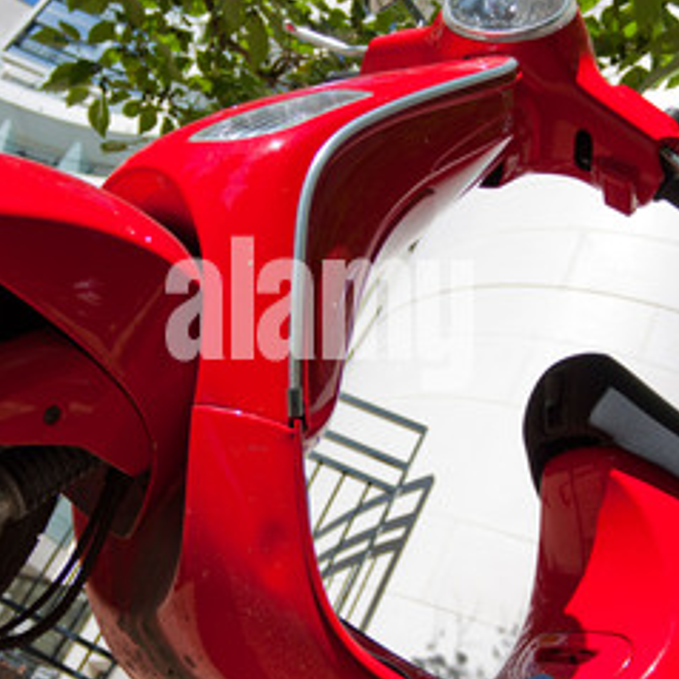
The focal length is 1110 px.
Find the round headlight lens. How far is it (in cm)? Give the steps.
Position in the image: (509, 4)
Opposite edges: (446, 9), (574, 1)
Span in pixels = √((574 - 446)² + (9 - 1)²) = 128 px
Actual span ≈ 15.0 cm
Distance from the camera = focal length × actual span / span in pixels = 1110 × 15.0 / 128 = 130.1 cm
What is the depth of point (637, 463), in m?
1.289
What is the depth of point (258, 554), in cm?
93.0
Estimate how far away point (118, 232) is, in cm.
94.4
